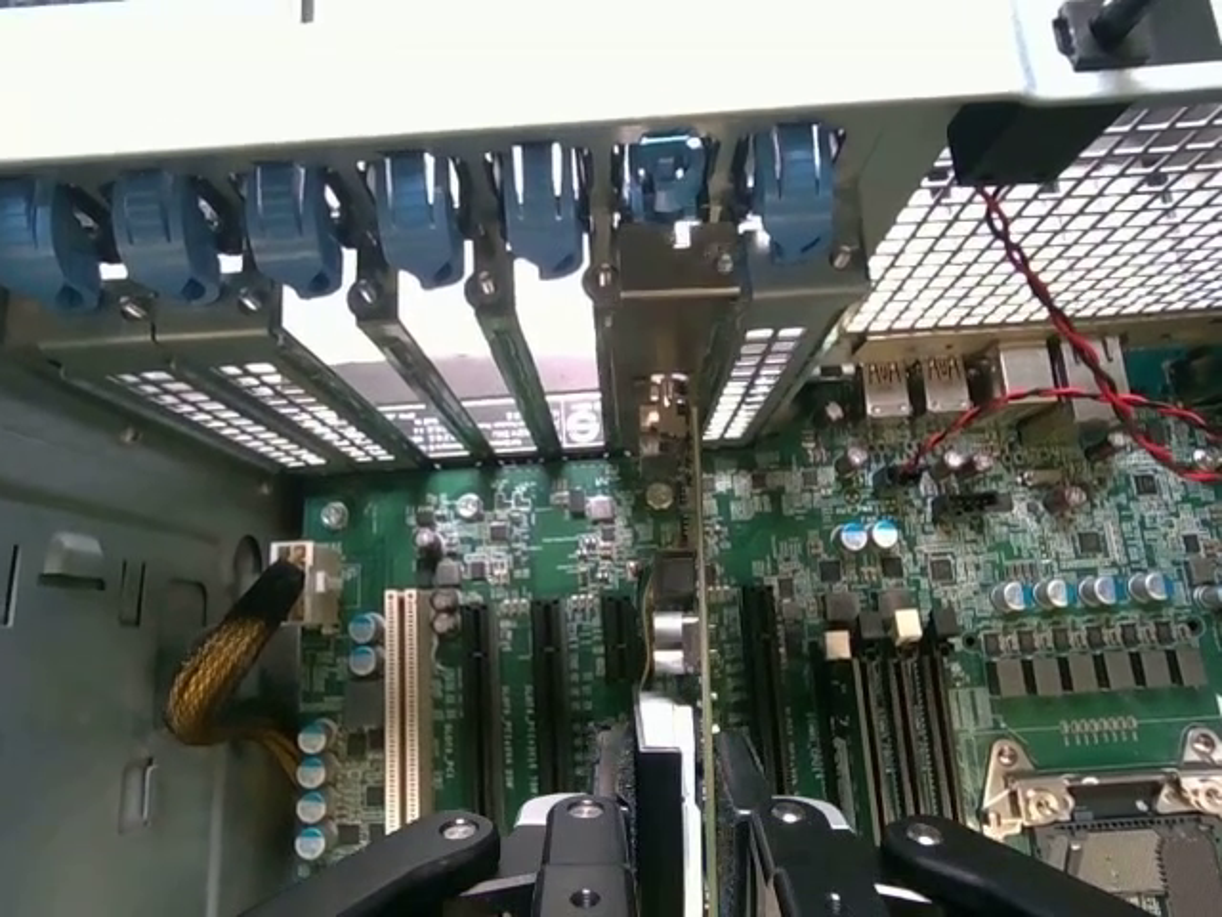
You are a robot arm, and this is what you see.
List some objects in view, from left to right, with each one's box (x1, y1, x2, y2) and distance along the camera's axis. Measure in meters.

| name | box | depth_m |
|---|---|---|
| blue plastic clip | [0, 178, 101, 313] | 0.116 |
| blue plastic clip | [113, 170, 220, 304] | 0.115 |
| blue plastic clip | [244, 162, 342, 298] | 0.117 |
| cylindrical capacitor | [294, 820, 338, 862] | 0.203 |
| cylindrical capacitor | [296, 718, 338, 755] | 0.211 |
| cylindrical capacitor | [296, 753, 338, 791] | 0.208 |
| cylindrical capacitor | [296, 787, 336, 825] | 0.205 |
| cylindrical capacitor | [348, 611, 386, 644] | 0.218 |
| cylindrical capacitor | [348, 646, 384, 678] | 0.215 |
| blue plastic clip | [372, 151, 466, 290] | 0.117 |
| beige expansion slot | [384, 588, 433, 833] | 0.207 |
| blue plastic clip | [502, 141, 582, 281] | 0.118 |
| black expansion slot | [531, 600, 575, 795] | 0.220 |
| blue plastic clip | [624, 134, 708, 224] | 0.123 |
| black expansion slot | [739, 585, 790, 795] | 0.218 |
| blue plastic clip | [752, 124, 834, 264] | 0.116 |
| cylindrical capacitor | [991, 581, 1027, 613] | 0.217 |
| cylindrical capacitor | [1033, 577, 1069, 609] | 0.217 |
| cylindrical capacitor | [1079, 575, 1117, 608] | 0.218 |
| cylindrical capacitor | [1127, 571, 1169, 604] | 0.217 |

